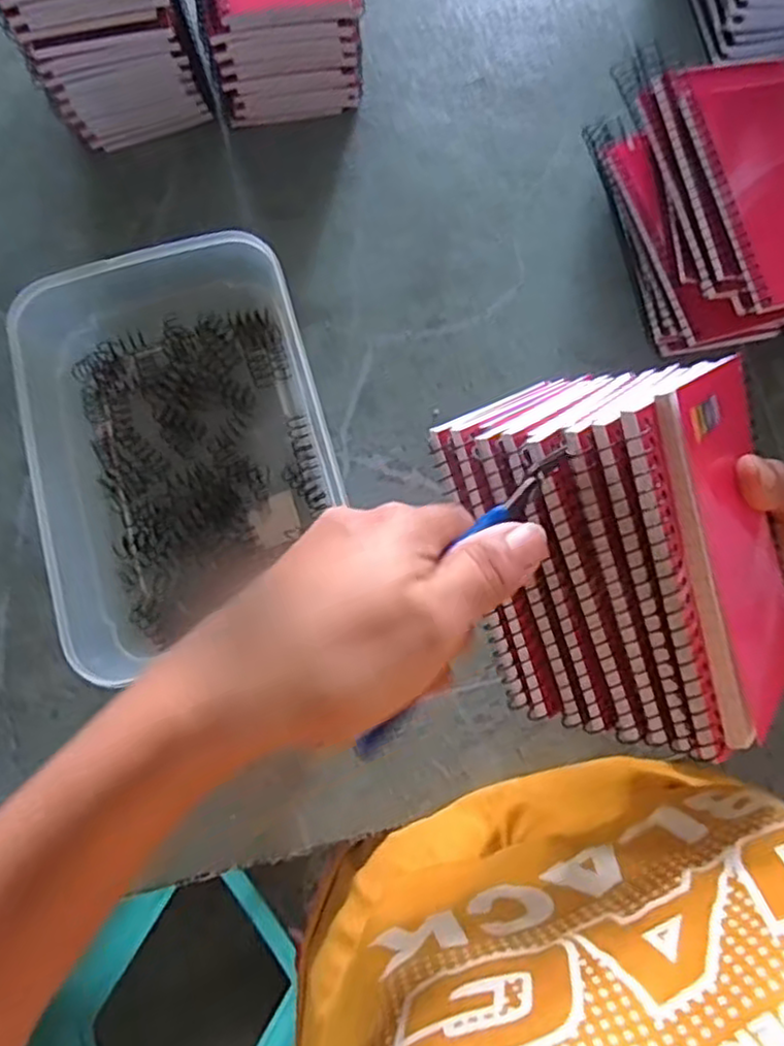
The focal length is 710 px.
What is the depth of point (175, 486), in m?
0.380
